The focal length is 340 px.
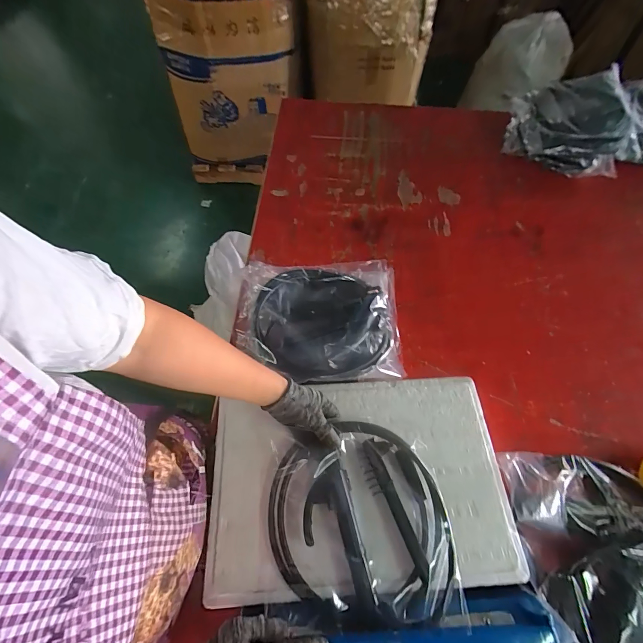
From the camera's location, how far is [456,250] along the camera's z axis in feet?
2.676

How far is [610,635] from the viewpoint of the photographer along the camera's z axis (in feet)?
1.383

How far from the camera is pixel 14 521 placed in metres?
0.168

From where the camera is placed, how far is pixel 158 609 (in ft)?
1.110

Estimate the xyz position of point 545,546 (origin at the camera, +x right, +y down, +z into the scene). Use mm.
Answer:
(330, 332, 500)

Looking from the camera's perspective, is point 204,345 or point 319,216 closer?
point 204,345

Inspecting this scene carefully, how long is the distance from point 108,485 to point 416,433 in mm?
418

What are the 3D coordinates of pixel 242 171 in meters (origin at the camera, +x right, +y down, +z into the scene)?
(-0.452, -0.859, 1.937)

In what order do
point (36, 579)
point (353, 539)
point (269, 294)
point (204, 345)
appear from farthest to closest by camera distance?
point (269, 294) > point (353, 539) > point (204, 345) > point (36, 579)

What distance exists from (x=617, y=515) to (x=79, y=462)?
701 millimetres

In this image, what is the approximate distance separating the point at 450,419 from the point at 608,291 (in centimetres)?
53.3

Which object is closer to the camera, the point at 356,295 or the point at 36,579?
the point at 36,579

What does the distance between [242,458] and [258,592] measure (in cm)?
16.6

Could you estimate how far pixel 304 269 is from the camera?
65.1cm

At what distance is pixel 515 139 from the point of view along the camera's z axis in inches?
40.25

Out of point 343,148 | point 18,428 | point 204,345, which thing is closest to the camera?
point 18,428

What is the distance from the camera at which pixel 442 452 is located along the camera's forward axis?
1.712 ft

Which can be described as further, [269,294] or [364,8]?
[364,8]

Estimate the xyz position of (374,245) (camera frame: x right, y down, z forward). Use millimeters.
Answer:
(125, -181, 809)

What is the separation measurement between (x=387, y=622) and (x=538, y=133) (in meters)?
1.208

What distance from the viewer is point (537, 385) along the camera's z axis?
25.51 inches

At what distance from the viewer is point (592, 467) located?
1.856 feet

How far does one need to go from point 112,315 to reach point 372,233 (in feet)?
2.120
